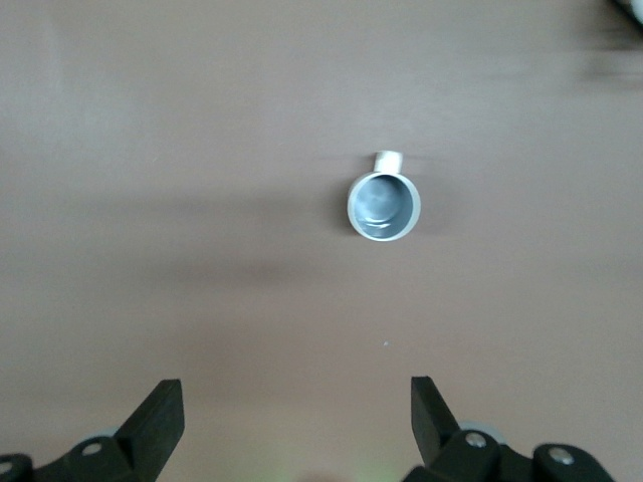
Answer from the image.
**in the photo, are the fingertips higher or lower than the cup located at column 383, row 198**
lower

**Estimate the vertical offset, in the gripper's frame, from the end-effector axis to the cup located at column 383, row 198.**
up 8 cm

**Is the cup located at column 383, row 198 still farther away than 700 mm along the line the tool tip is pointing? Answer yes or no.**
no

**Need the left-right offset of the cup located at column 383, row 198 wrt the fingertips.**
right 10 cm

